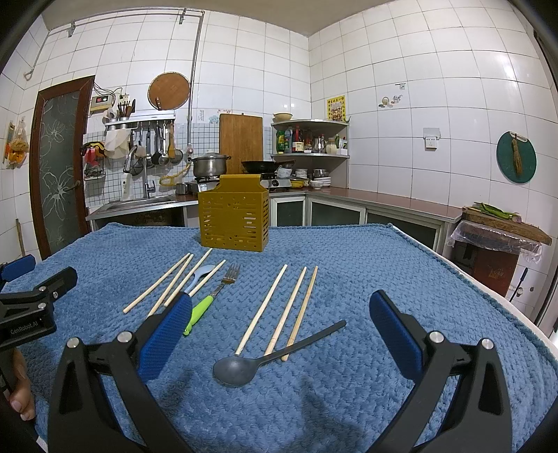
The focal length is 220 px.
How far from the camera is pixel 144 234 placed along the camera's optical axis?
56.3 cm

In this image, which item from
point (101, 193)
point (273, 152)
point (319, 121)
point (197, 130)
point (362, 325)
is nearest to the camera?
point (362, 325)

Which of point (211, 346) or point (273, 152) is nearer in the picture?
point (211, 346)

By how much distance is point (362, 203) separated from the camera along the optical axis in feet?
3.98

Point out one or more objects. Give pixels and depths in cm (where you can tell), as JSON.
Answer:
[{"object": "light blue spoon", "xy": [199, 275], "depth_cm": 34.1}, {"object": "dark grey spoon", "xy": [265, 359], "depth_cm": 18.3}, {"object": "green handle", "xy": [213, 296], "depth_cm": 29.2}, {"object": "blue towel", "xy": [366, 265], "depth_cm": 40.1}, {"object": "yellow slotted utensil holder", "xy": [234, 219], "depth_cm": 45.9}, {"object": "plastic-covered stand", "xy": [499, 244]}]

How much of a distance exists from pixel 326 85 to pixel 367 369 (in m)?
2.46

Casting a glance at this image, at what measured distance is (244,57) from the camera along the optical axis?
62.95 inches

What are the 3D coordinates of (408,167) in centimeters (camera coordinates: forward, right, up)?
(141.6, 100.8, 47.9)

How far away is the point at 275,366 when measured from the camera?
0.593 ft

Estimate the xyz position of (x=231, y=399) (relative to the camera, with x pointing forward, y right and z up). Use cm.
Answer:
(14.0, -4.2, -14.9)

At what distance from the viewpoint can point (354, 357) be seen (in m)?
0.19

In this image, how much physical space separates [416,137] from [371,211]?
2.642 ft

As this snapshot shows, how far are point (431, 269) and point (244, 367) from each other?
0.40 metres

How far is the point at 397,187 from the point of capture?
153.5cm

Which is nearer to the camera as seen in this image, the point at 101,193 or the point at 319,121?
the point at 101,193

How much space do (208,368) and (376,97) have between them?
205.8cm

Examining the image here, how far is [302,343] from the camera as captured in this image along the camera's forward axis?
0.680ft

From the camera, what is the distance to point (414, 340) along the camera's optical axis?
61 mm
